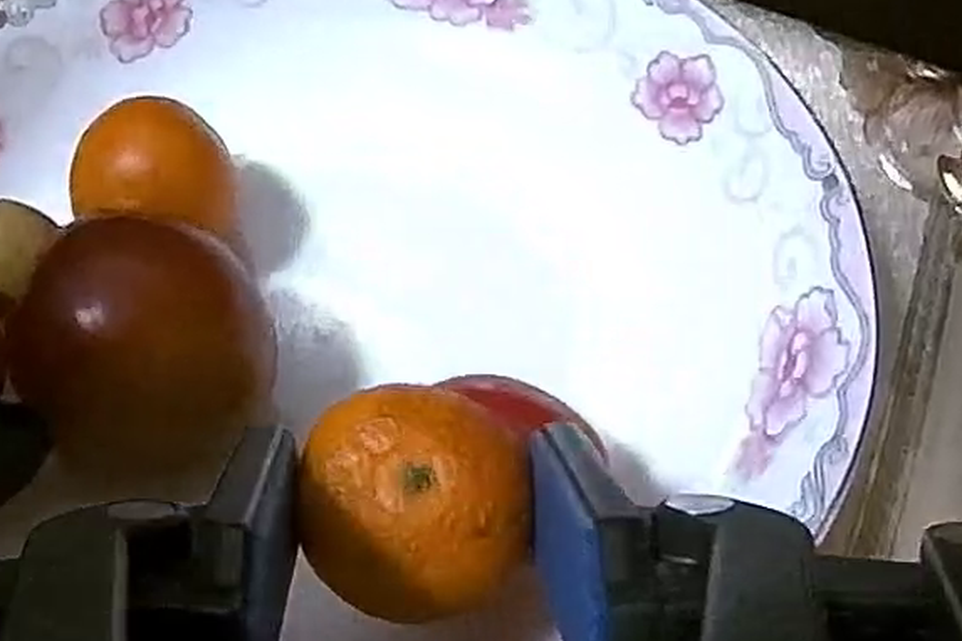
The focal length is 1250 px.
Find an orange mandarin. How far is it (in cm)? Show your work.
Position in the image: (413, 500)
Edges: (408, 385), (420, 624)
Size in pixels = √((420 − 408)² + (624 − 385)²) = 239 px
Real size ≈ 2.6 cm
Depth = focal length × real size / size in pixels = 1250 × 2.6 / 239 = 13.6 cm
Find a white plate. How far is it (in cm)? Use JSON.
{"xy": [741, 146], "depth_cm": 21.5}
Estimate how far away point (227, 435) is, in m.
0.183
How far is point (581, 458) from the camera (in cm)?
12.1
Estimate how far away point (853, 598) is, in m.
0.083
